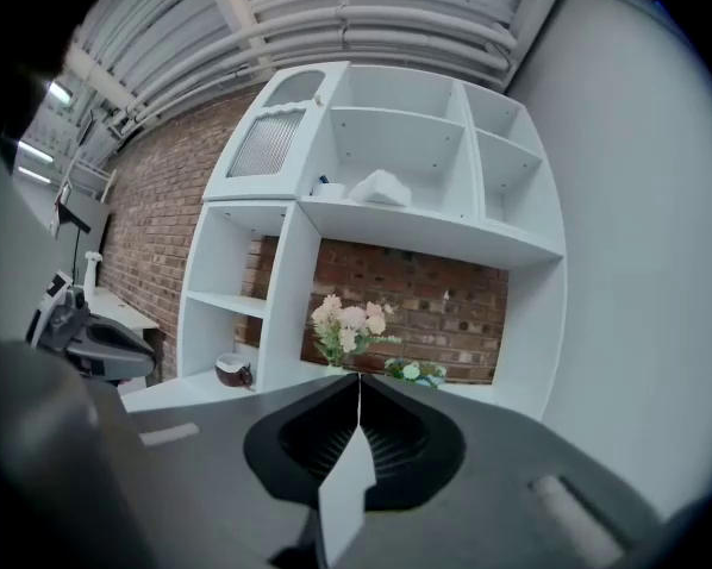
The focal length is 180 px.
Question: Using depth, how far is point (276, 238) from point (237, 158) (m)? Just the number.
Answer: 0.340

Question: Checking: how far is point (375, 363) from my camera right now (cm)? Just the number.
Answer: 62.5

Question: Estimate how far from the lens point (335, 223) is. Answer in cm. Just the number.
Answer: 46.6

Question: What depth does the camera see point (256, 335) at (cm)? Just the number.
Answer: 65.6

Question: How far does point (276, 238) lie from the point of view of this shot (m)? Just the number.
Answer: 0.691

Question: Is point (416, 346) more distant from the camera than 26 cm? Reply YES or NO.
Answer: YES

